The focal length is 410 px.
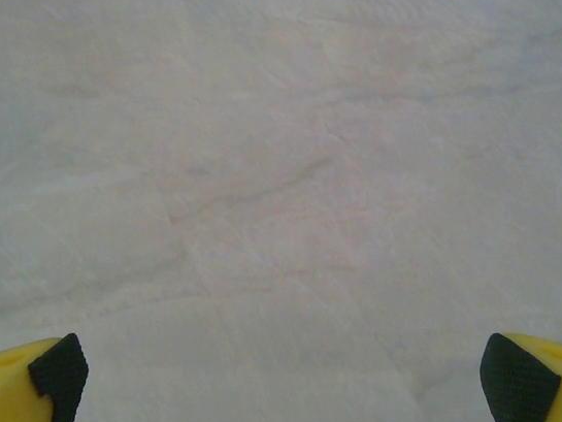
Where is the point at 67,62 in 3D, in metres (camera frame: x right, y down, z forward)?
(-0.155, -0.108, 0.289)

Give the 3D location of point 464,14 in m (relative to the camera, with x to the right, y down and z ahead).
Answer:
(0.149, -0.159, 0.326)

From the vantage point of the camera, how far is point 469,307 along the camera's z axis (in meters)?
0.18

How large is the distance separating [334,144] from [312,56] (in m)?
0.09

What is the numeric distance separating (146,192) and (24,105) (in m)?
0.12

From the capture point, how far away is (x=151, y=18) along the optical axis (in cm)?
32.3

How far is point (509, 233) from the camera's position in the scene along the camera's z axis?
0.21 meters

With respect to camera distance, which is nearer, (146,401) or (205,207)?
(146,401)

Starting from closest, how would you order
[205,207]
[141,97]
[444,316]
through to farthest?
[444,316] < [205,207] < [141,97]

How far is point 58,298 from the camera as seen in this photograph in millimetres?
185

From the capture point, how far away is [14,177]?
8.90 inches

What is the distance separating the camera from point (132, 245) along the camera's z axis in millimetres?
201

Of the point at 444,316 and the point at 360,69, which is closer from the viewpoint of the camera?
the point at 444,316

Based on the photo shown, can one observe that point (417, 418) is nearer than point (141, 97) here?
Yes

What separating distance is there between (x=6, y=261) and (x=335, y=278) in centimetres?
16.1

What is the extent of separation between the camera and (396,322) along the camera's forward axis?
0.589ft

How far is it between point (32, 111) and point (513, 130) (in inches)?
12.01

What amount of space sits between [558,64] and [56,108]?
13.72 inches

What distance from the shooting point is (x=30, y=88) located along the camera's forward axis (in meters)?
0.27

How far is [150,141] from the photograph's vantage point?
0.796 feet

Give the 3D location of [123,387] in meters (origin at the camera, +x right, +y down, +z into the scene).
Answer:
(-0.064, 0.071, 0.163)

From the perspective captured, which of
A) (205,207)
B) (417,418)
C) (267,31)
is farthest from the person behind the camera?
(267,31)

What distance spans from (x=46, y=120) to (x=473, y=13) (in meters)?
0.33
